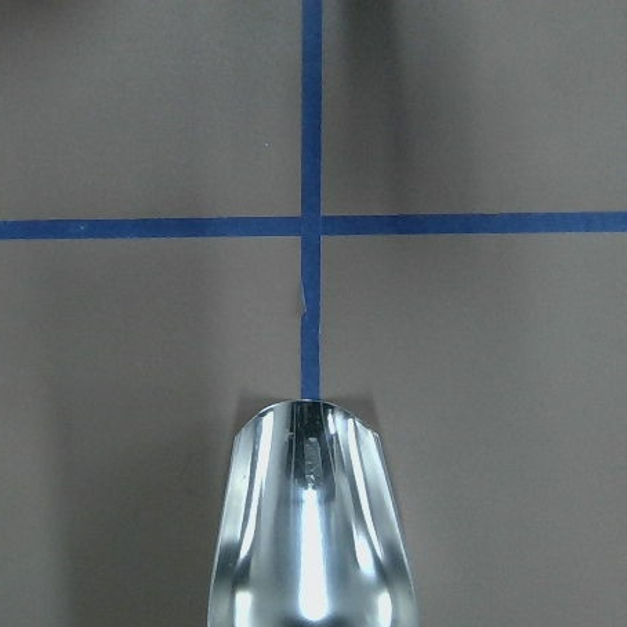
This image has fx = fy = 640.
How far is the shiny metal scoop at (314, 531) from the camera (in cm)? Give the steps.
Actual span: about 9.0 cm
Endpoints: (218, 531), (399, 531)
Span in pixels = 399 - 218 = 181 px
Distance from the camera = focal length * actual span / span in pixels = 640 * 9.0 / 181 = 31.8 cm
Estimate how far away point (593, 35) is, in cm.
31.5
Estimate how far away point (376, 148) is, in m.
0.32
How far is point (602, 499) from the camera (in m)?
0.33
